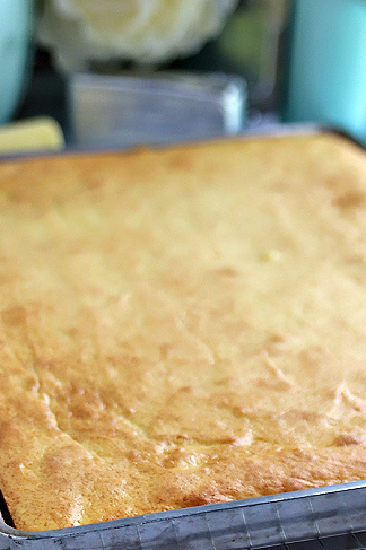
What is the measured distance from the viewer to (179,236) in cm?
91

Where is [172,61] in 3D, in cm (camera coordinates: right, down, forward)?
(-2, -30, 146)

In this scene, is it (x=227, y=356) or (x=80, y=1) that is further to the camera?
(x=80, y=1)

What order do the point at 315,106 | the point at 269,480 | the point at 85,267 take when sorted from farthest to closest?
the point at 315,106, the point at 85,267, the point at 269,480

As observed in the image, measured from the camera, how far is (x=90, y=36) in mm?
1234

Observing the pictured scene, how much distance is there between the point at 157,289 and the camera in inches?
32.2

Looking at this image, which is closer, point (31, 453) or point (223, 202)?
point (31, 453)

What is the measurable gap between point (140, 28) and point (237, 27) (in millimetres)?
202

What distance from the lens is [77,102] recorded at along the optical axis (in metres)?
1.20

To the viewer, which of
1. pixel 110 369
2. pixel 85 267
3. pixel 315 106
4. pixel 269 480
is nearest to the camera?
pixel 269 480

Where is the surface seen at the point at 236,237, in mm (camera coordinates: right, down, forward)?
(47, -32, 908)

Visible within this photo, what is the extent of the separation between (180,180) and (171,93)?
18cm

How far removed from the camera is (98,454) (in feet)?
2.00

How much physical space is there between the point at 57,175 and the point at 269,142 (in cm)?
23

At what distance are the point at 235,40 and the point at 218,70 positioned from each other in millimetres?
61

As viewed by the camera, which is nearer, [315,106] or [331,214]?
[331,214]

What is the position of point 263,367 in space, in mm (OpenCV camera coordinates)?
(54, 62, 703)

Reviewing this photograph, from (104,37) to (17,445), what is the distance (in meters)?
0.73

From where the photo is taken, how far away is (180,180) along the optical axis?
3.35ft

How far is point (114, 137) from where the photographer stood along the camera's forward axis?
1206 millimetres

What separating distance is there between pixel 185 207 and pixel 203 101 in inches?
9.1

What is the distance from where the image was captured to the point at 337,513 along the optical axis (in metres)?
0.54

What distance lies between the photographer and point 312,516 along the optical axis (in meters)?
0.54
